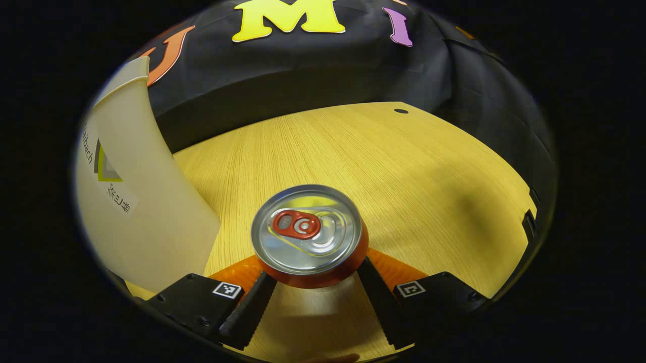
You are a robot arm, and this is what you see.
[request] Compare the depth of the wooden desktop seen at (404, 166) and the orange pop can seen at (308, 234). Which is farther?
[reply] wooden desktop
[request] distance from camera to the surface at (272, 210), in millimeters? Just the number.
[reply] 80
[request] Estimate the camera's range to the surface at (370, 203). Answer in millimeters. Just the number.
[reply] 195
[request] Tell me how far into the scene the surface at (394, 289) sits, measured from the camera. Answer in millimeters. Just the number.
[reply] 66
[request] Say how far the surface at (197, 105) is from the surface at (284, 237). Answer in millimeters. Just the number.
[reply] 519
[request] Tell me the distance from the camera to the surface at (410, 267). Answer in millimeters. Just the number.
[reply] 90
